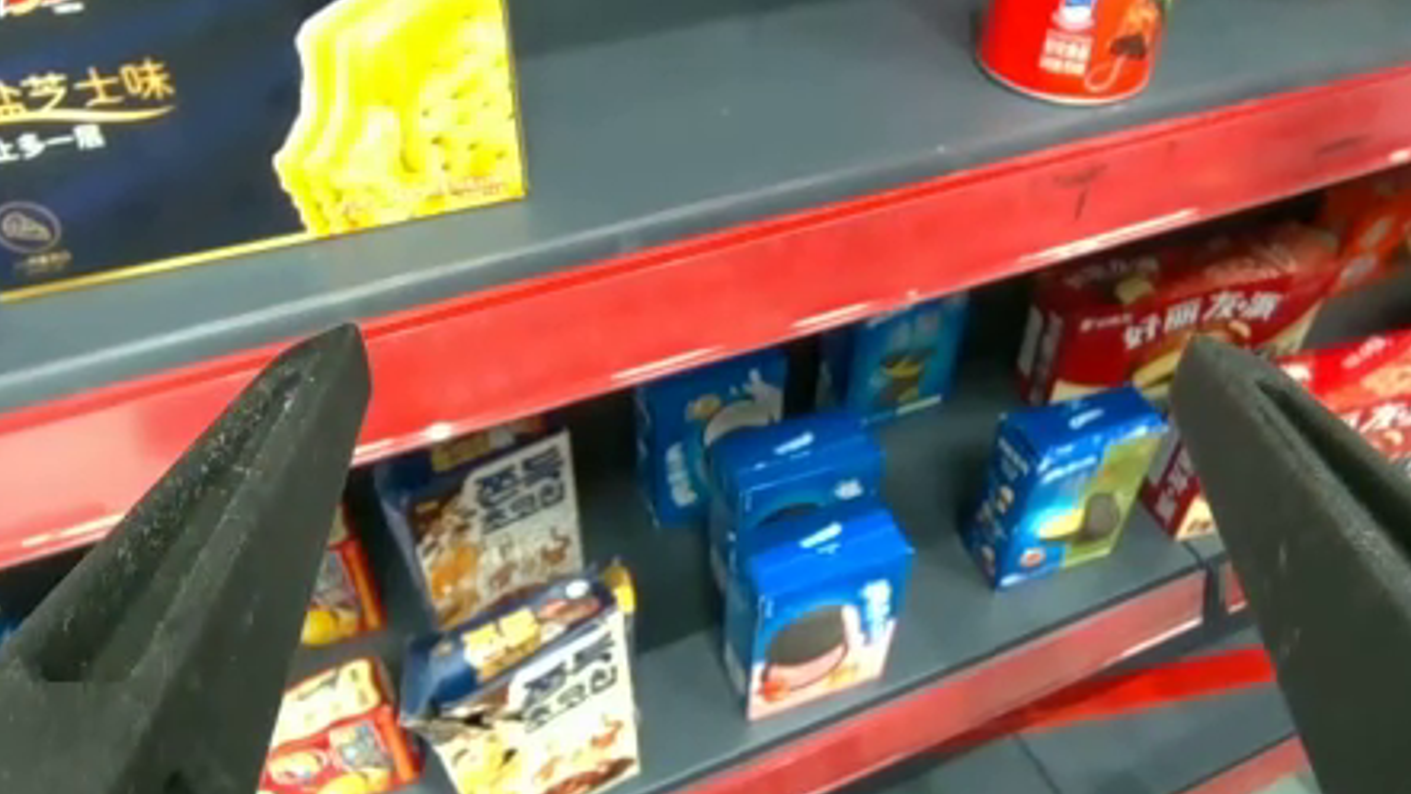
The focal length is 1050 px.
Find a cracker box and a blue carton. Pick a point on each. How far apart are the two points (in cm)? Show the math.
Cracker box: pixel (171, 40), depth ≈ 26.3 cm
Blue carton: pixel (1076, 446), depth ≈ 64.5 cm
Offset across the image ≈ 38.6 cm
Depth offset = 64.5 − 26.3 = 38.2 cm
Straight-line distance = √(offset across the image² + depth offset²) = √(38.6² + 38.2²) = 54.3 cm
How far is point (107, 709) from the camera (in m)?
0.074
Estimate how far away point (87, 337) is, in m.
0.281
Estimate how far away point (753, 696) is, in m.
0.636
